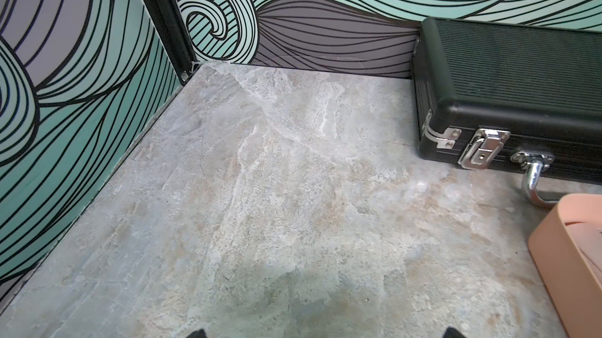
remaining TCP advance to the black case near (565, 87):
7.1 in
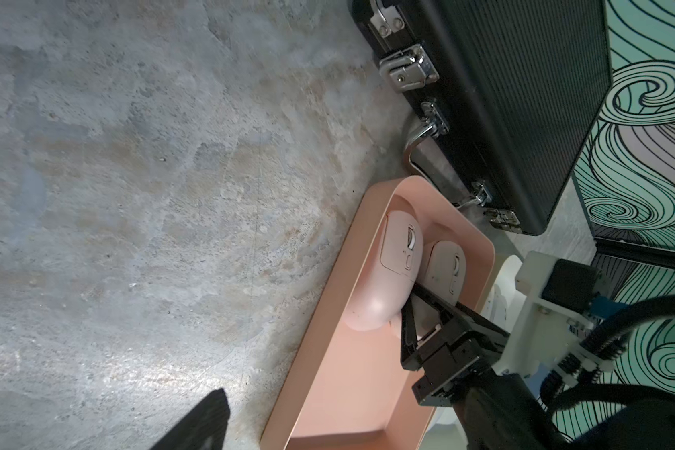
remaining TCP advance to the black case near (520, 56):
7.5 in
